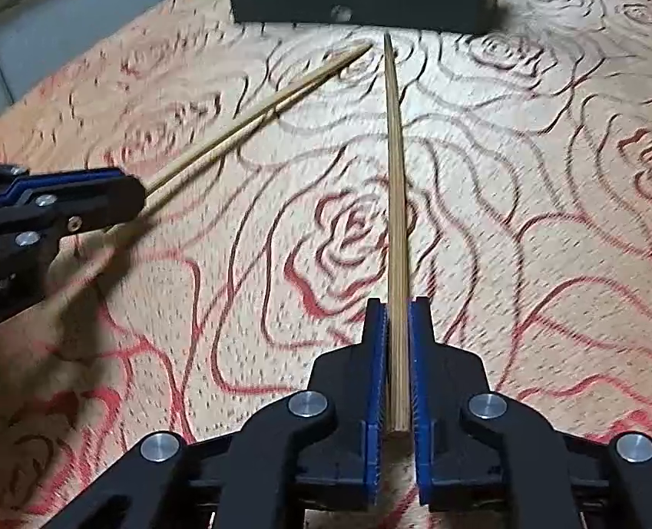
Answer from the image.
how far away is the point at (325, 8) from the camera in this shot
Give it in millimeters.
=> 310 millimetres or so.
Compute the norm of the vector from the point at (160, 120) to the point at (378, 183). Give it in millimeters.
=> Around 143 millimetres.
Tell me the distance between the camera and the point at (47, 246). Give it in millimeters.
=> Roughly 123 millimetres.
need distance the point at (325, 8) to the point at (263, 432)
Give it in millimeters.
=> Straight line: 316 millimetres.
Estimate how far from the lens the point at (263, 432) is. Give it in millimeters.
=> The camera is 78 millimetres from the point at (263, 432).
